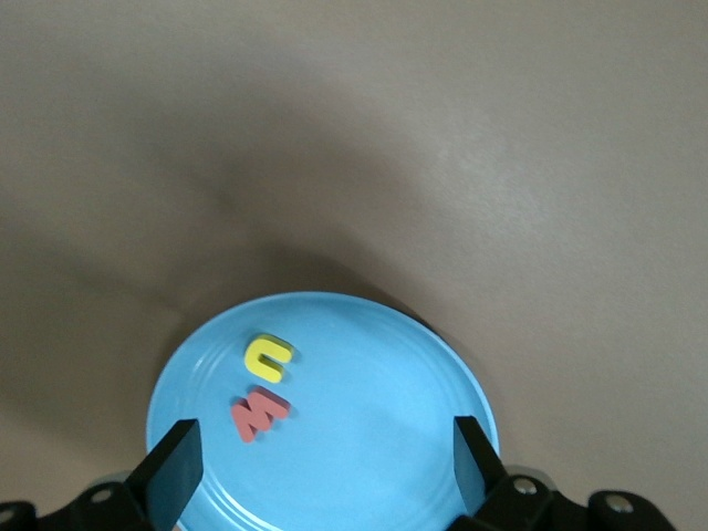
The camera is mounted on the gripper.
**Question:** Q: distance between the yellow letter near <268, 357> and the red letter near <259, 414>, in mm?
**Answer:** 34 mm.

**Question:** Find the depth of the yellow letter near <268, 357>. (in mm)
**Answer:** 245 mm.

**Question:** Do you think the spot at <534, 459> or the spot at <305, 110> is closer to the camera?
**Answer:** The spot at <305, 110>.

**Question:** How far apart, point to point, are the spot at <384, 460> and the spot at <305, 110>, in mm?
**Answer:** 203 mm.

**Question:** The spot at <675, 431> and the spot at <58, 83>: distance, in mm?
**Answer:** 388 mm.

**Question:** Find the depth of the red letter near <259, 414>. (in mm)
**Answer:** 248 mm.

